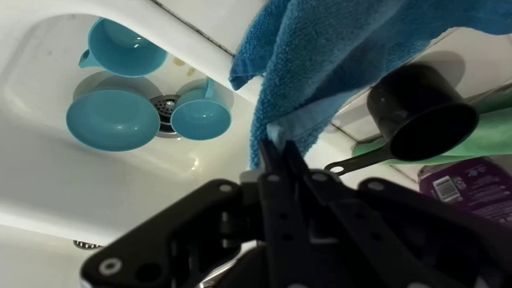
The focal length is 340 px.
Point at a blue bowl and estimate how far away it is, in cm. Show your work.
Pixel: (112, 120)
Endpoints: (66, 120), (160, 120)
Apparent span = 160 - 66 = 94 px
Real span ≈ 14.5 cm
Depth = focal length · real span / apparent span = 340 · 14.5 / 94 = 52.4 cm
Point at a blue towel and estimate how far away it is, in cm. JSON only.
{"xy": [337, 30], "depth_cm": 17.7}
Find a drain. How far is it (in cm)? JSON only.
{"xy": [167, 104], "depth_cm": 56.0}
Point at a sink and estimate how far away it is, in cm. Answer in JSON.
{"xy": [9, 6], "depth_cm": 24.1}
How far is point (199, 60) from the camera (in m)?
0.288
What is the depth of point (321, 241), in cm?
9.8
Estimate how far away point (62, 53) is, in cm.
48.3
